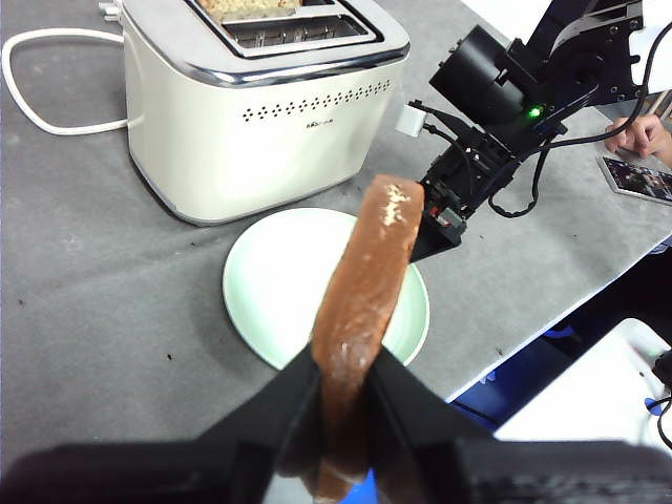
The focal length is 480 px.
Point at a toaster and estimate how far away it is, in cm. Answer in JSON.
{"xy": [255, 114], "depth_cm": 38.4}
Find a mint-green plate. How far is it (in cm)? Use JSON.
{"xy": [280, 265], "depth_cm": 47.8}
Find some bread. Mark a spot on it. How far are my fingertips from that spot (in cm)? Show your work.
Where the fingertips would meet: pixel (343, 348), depth ≈ 13.3 cm
Bread: pixel (355, 310), depth ≈ 10.5 cm
Forward = object depth - fingertip depth = 10.5 - 13.3 = -2.8 cm
Right of the fingertips ≈ 0.3 cm
Down from the fingertips ≈ -1.4 cm
Straight-line distance = √(forward² + right² + down²) = √((-2.8)² + 0.3² + (-1.4)²) = 3.1 cm
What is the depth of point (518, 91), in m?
0.383
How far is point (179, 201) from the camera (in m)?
0.450
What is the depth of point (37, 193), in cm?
45.6
